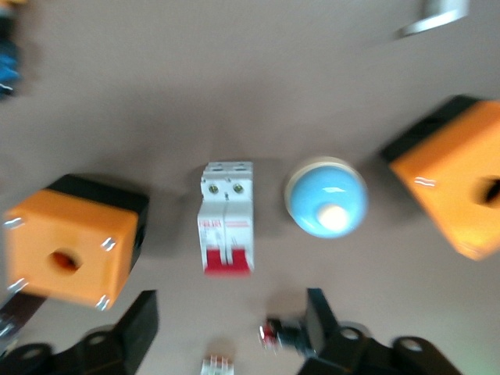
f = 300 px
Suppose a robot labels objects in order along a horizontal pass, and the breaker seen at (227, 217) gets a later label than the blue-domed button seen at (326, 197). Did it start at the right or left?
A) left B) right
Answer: B) right
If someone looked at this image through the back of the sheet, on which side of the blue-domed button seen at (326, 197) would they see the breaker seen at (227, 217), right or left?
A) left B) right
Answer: B) right
